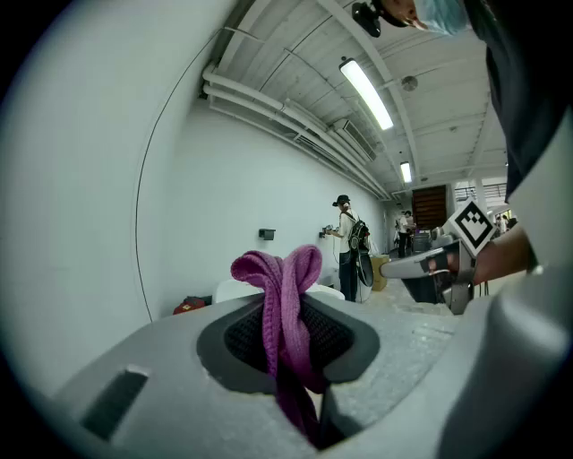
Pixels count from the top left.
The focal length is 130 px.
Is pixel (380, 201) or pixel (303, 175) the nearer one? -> Pixel (303, 175).
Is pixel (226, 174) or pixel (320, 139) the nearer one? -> Pixel (226, 174).
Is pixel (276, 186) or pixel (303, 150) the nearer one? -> Pixel (276, 186).
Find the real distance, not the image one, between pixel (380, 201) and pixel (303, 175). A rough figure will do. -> 4.4 m.
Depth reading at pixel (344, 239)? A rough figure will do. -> 1.9 m.
